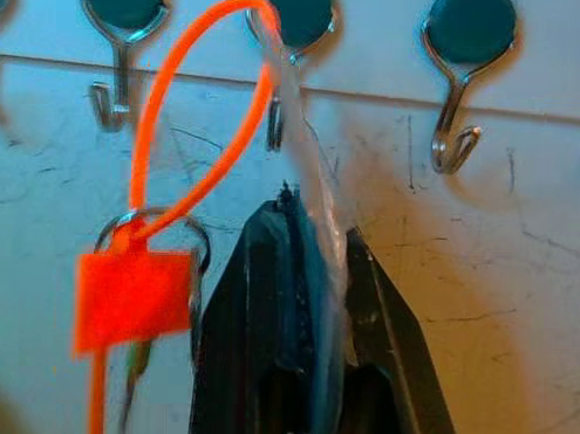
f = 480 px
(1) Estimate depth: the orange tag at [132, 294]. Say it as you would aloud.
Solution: ninety-five millimetres
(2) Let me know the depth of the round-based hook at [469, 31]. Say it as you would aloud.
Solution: one hundred nineteen millimetres
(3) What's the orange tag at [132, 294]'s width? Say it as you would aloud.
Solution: twenty-two millimetres
